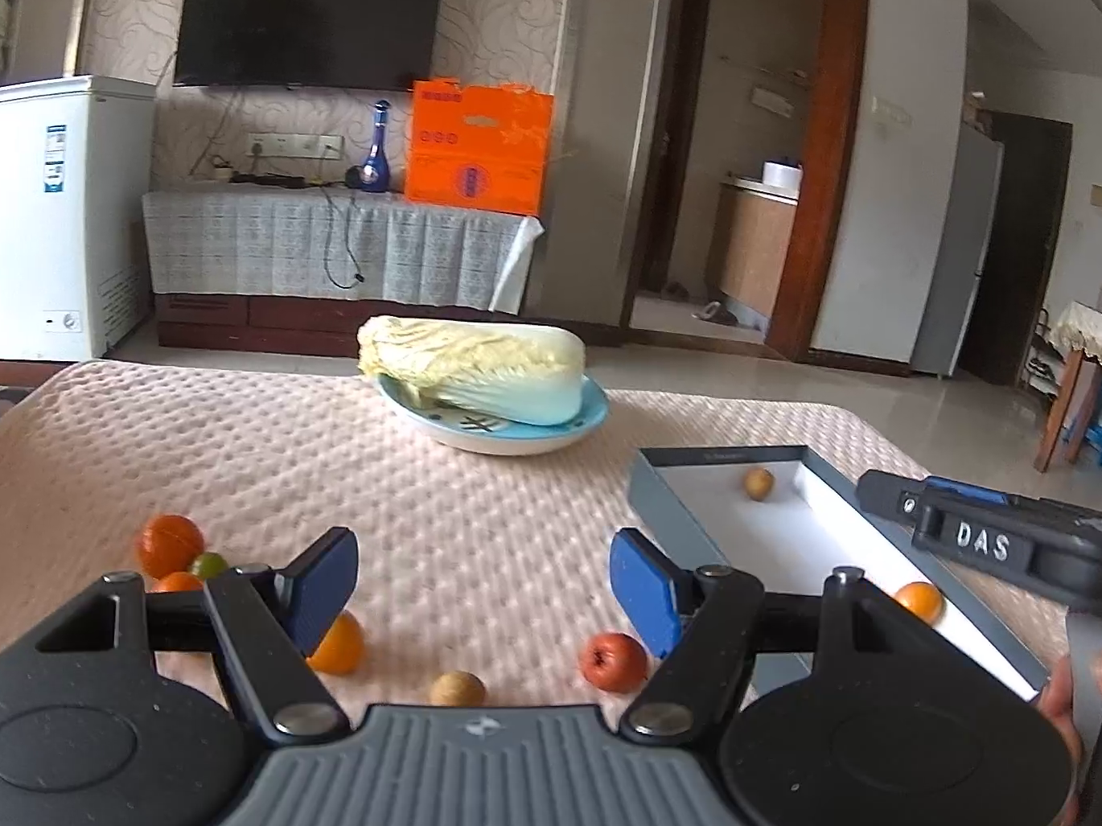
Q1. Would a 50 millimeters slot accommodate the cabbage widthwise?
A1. No.

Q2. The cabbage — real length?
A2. 195 millimeters.

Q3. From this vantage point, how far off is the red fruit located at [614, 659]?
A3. 263 millimeters.

